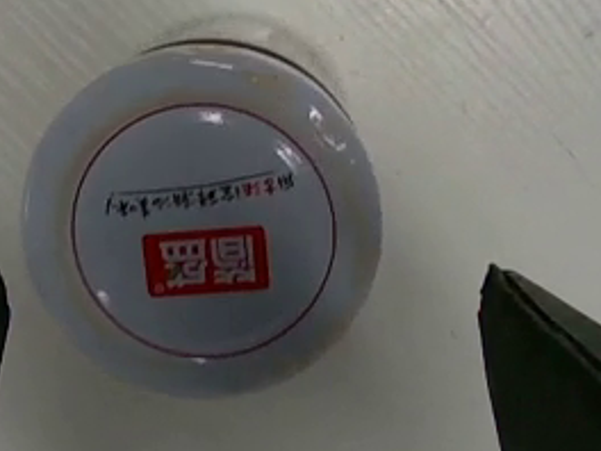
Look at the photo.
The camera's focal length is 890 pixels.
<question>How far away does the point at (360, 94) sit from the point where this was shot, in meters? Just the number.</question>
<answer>0.238</answer>
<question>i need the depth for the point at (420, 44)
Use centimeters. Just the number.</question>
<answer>23.4</answer>
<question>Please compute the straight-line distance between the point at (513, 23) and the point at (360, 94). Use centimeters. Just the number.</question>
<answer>4.4</answer>
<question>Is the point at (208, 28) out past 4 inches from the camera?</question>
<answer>Yes</answer>
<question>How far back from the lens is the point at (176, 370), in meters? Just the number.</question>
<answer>0.156</answer>
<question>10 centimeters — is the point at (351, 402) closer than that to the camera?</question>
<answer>No</answer>
